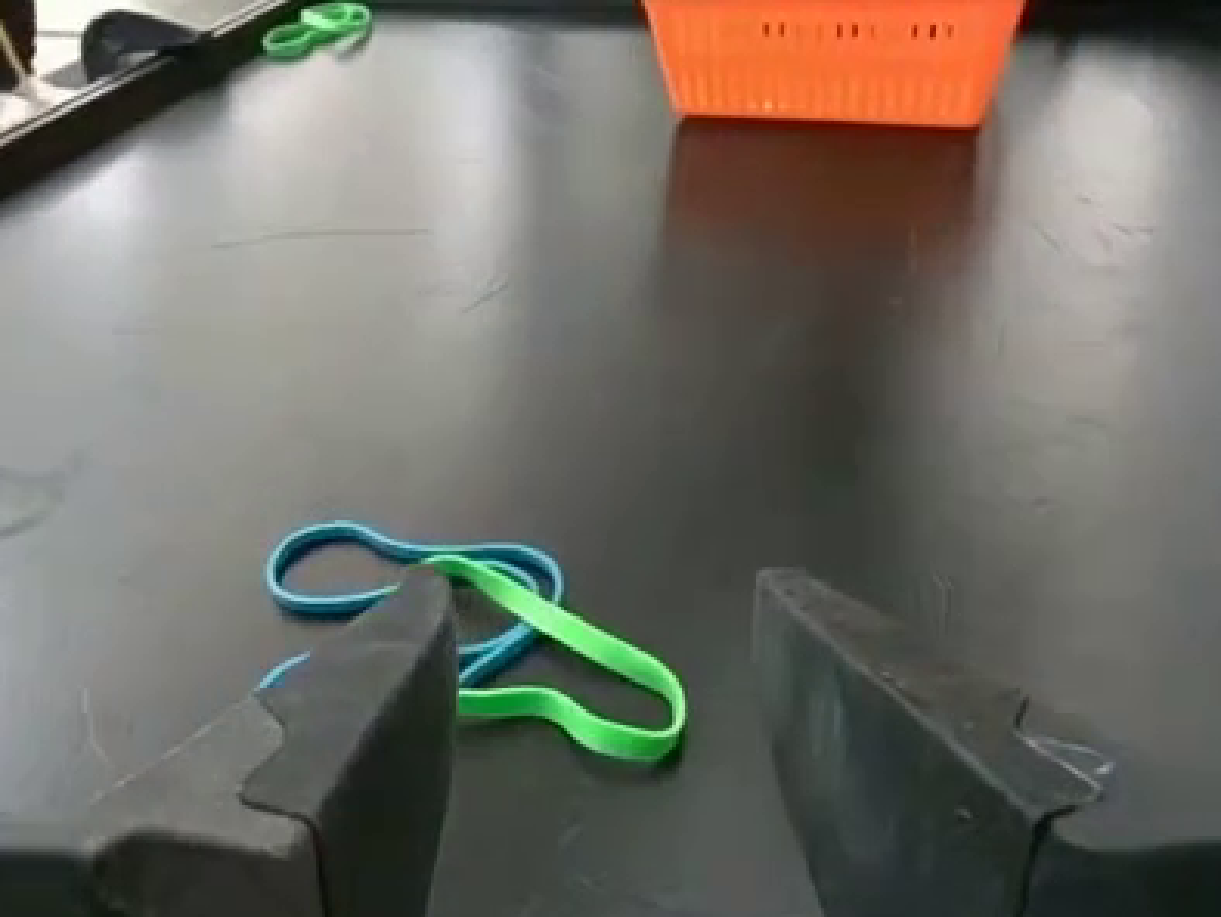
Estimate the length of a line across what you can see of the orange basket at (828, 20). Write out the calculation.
Actual size ≈ 13.4 cm
Opposite edges: (653, 31), (1019, 19)
Apparent size = √((1019 - 653)² + (31 - 19)²) = 366 px
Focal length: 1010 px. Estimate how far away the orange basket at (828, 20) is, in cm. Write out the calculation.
Depth = focal length × actual size / apparent size = 1010 × 13.4 / 366 = 37.0 cm
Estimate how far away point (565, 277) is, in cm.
34.6
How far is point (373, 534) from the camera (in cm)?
25.2
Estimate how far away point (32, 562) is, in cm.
26.6
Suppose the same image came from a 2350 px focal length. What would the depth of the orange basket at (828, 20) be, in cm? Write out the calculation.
Depth = focal length × actual size / apparent size = 2350 × 13.4 / 366 = 86.0 cm
